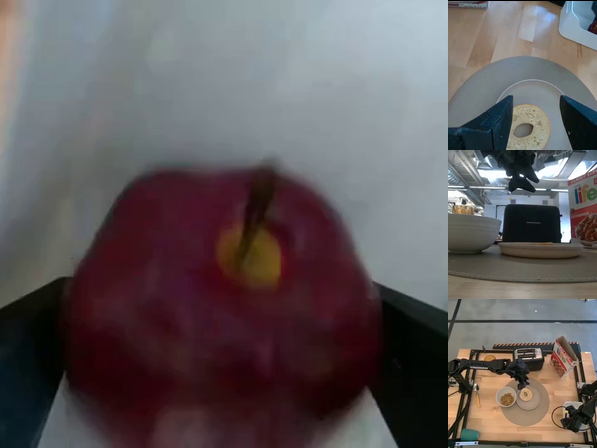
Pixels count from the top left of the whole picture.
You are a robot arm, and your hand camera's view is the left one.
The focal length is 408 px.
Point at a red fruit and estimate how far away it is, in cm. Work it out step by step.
Pixel: (224, 305)
Edges: (63, 307), (379, 307)
Size in pixels = 379 − 63 = 316 px
Physical size ≈ 6.5 cm
Distance = focal length × physical size / size in pixels = 408 × 6.5 / 316 = 8.4 cm
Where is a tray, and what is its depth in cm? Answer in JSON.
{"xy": [147, 86], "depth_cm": 11.7}
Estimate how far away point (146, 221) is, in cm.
8.6
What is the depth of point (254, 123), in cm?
11.9
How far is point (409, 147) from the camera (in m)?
0.119
